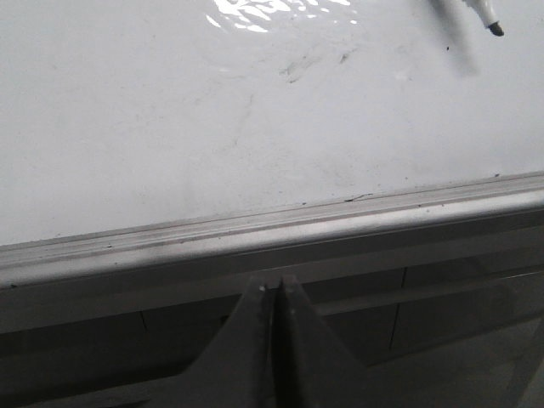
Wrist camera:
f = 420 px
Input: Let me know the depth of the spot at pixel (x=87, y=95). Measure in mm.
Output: 206 mm.
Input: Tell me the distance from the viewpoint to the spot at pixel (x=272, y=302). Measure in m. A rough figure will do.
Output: 0.10 m.
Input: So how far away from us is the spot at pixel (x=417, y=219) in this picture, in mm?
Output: 211 mm.
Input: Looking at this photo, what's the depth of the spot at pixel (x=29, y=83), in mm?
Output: 204 mm.
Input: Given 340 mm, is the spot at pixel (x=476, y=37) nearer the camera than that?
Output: Yes.
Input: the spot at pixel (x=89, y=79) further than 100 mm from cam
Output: Yes.
